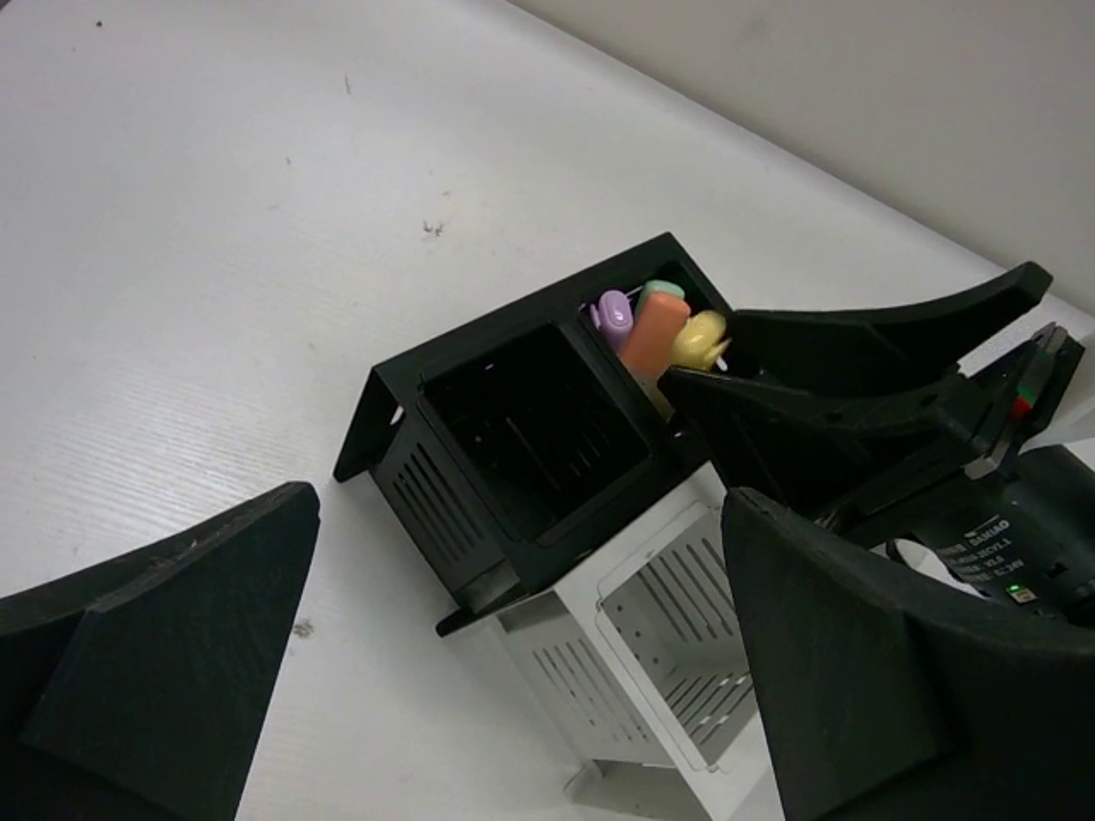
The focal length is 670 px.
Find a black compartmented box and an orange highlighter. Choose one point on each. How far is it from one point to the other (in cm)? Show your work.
Black compartmented box: pixel (507, 437), depth: about 37.7 cm
Orange highlighter: pixel (662, 315), depth: about 32.9 cm
Gap across the image: about 9.9 cm
Depth gap = 37.7 - 32.9 = 4.8 cm
Straight-line distance = sqrt(gap across the image^2 + depth gap^2) = sqrt(9.9^2 + 4.8^2) = 11.0 cm
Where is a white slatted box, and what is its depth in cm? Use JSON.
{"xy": [618, 654], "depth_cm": 24.6}
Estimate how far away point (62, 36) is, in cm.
41.0
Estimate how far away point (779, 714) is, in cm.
11.3
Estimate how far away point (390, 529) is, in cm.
36.4
